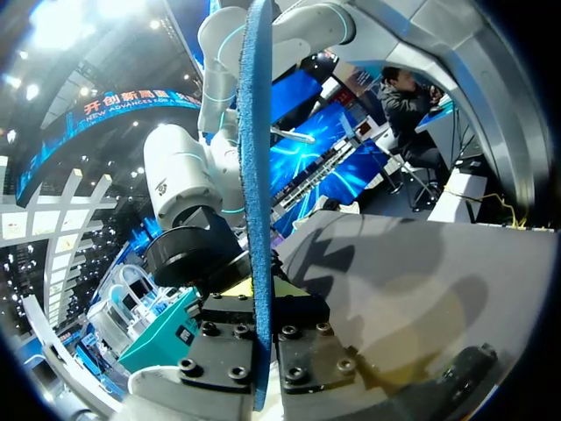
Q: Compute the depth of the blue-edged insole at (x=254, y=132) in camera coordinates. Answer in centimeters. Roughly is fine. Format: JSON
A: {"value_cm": 5}
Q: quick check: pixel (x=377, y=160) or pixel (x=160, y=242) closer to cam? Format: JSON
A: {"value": "pixel (x=160, y=242)"}
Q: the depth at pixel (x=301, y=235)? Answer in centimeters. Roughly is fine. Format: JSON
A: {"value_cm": 78}
